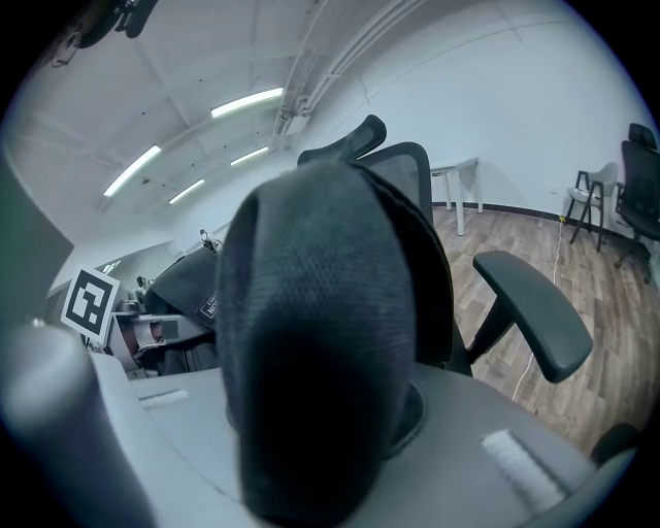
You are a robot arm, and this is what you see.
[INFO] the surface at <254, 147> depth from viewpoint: 415 centimetres
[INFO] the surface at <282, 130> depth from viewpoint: 343 centimetres
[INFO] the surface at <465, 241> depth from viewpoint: 130 centimetres
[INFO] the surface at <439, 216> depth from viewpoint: 198 centimetres
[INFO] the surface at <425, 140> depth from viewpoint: 175 centimetres
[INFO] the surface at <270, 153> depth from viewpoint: 476 centimetres
